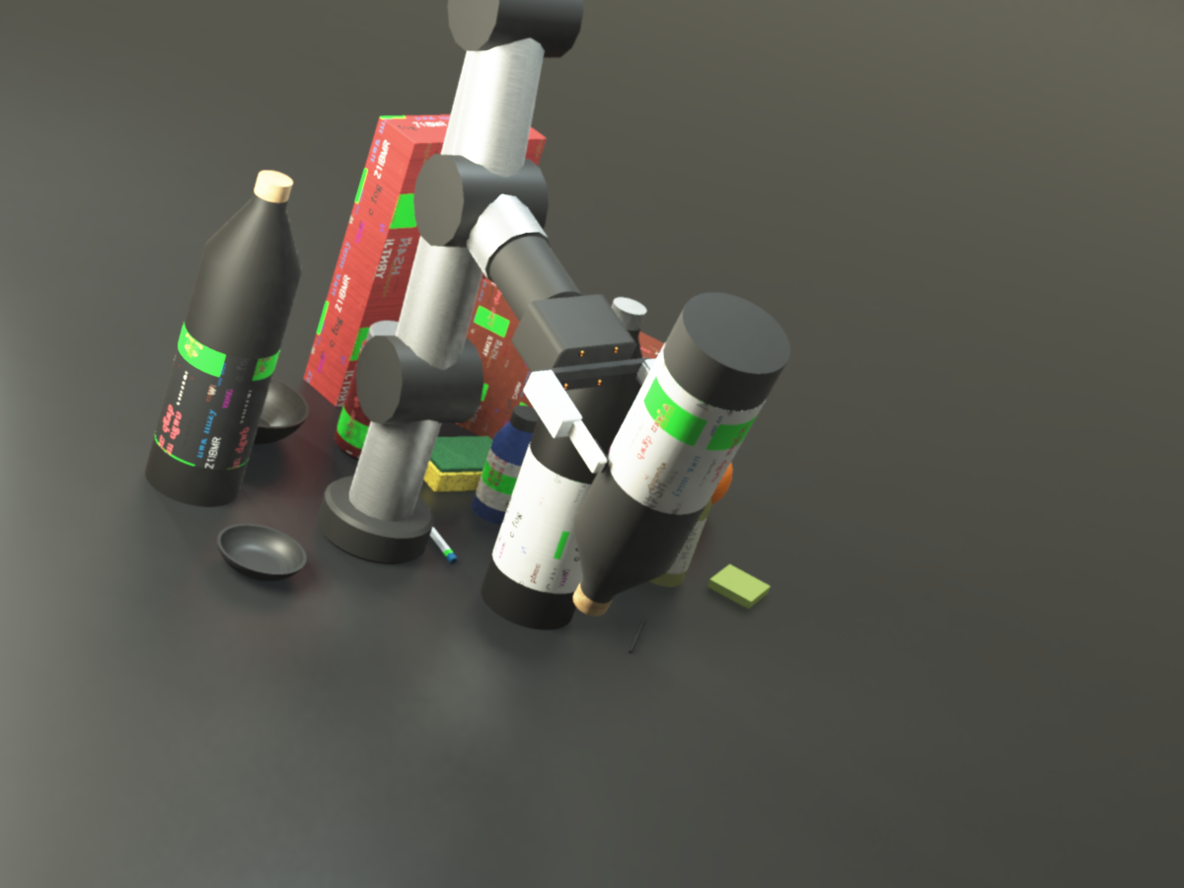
The camera sees the bottle at pixel (227, 351) at a depth of 2.4 metres.
The tile at pixel (738, 586) lies at roughly 2.6 metres from the camera.
The z-distance from the camera to the surface at (196, 826) is 2.0 metres.
The image puts the pencil at pixel (443, 547) at a depth of 2.5 metres.
From the look of it, the surface at (812, 377) is 3.1 metres from the camera.
The surface at (544, 792) is at a depth of 2.2 metres.
The distance from the camera to the surface at (306, 343) comes out to 2.8 metres.
The Euclidean distance from the pencil at pixel (443, 547) to the bottle at pixel (227, 351) measures 0.3 metres.
